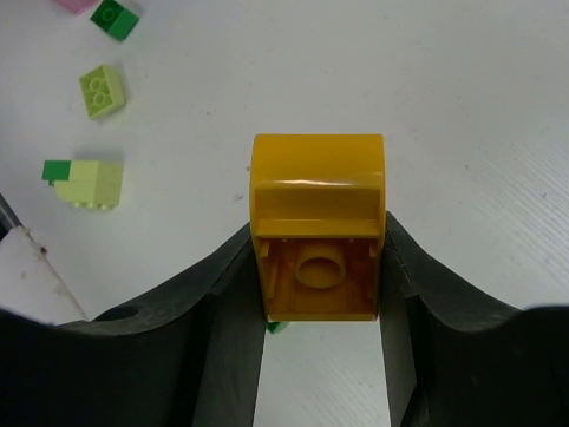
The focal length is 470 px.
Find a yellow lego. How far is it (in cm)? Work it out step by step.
Location: (316, 184)
Edges: (252, 227), (384, 227)
Apparent span = 384 - 252 = 132 px
Actual span ≈ 3.2 cm
Distance from the camera = focal length · actual span / apparent span = 470 · 3.2 / 132 = 11.4 cm
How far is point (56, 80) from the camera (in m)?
0.492
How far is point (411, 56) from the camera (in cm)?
39.1
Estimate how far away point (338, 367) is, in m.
0.360
